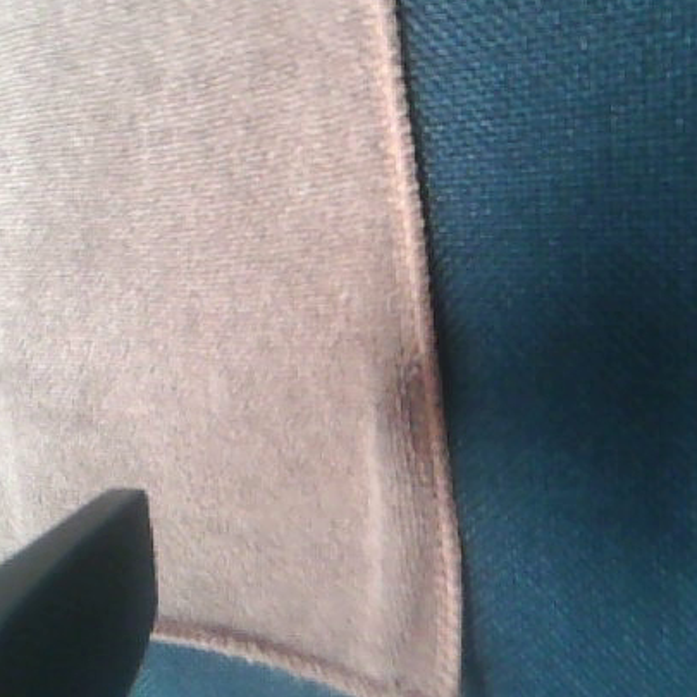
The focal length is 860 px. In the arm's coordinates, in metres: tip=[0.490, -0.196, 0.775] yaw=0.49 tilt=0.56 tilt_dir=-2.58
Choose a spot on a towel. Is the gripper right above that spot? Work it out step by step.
Towel: pixel (147, 250)
Spot straight below the gripper: (524, 459)
Gap right in the picture ≈ -0.085 m
Gap up in the picture ≈ 0.021 m
Picture right, in the arm's axes = (cos(yaw), sin(yaw)) = (cos(0.49), sin(0.49)) = (0.882, 0.471)
Picture up, in the arm's axes = (-sin(yaw), cos(yaw)) = (-0.471, 0.882)
Move = gap right · picture right + gap up · picture up = -0.085 · (0.882, 0.471) + 0.021 · (-0.471, 0.882) = (-0.085, -0.022) m
New position = tip + move = (0.490, -0.196) + (-0.085, -0.022) = (0.405, -0.218) m
Length of the move = √((-0.085)² + (-0.022)²) = 0.088 m
Lined up (within 0.02 m)? 0.088 ≥ 0.02, so no
